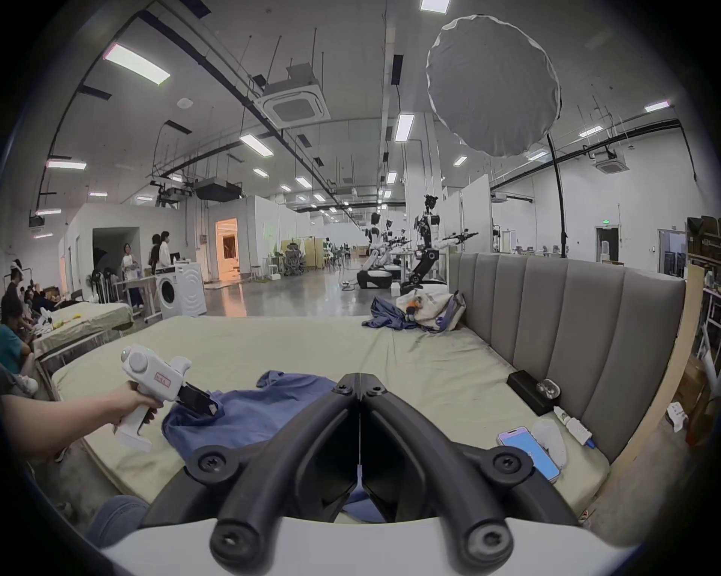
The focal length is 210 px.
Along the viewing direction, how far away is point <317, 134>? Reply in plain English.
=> About 5.9 m.
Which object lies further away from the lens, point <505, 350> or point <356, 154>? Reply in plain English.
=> Point <356, 154> is deeper.
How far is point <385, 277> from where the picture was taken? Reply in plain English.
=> Close to 4.3 m.
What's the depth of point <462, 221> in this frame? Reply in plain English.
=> Around 3.2 m.
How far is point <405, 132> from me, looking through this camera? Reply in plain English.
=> Roughly 3.8 m.
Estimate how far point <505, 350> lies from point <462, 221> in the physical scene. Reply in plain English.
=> Around 3.1 m, point to point.
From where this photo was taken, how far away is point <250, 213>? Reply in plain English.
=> 6.5 m or so.
